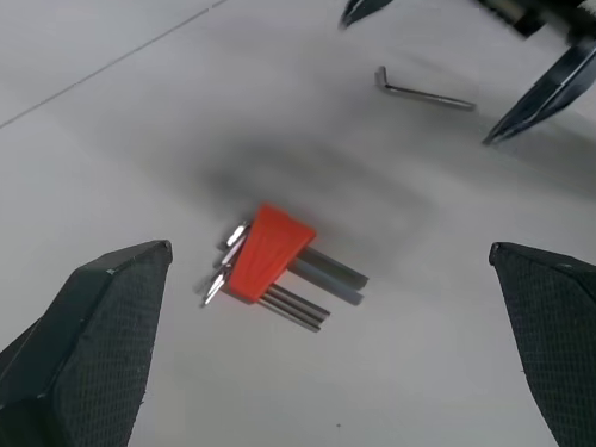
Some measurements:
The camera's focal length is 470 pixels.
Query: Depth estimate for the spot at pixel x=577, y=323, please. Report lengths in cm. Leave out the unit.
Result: 7.4
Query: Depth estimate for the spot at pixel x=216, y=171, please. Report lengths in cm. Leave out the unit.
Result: 24.2
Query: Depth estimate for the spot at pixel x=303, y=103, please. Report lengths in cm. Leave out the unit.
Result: 28.7
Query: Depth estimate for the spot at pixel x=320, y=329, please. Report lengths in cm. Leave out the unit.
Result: 19.5
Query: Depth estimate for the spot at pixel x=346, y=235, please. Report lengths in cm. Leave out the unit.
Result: 22.8
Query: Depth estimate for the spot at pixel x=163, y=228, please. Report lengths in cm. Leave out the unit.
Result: 21.5
